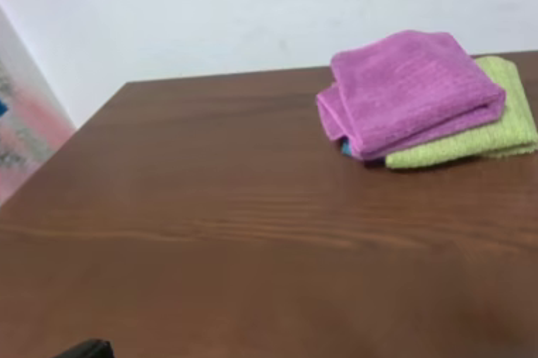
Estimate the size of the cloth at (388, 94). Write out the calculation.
Physical size ≈ 15.7 cm
Edges: (321, 117), (477, 66)
Apparent size = √((477 − 321)² + (117 − 66)²) = 164 px
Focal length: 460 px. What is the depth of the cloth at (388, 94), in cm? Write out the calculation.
Distance = focal length × physical size ÷ apparent size = 460 × 15.7 ÷ 164 = 44.0 cm
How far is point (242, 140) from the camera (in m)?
0.57
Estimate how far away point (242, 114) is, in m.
0.62
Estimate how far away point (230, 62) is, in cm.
75.4
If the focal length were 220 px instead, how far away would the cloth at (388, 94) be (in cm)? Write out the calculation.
Distance = focal length × physical size ÷ apparent size = 220 × 15.7 ÷ 164 = 21.1 cm
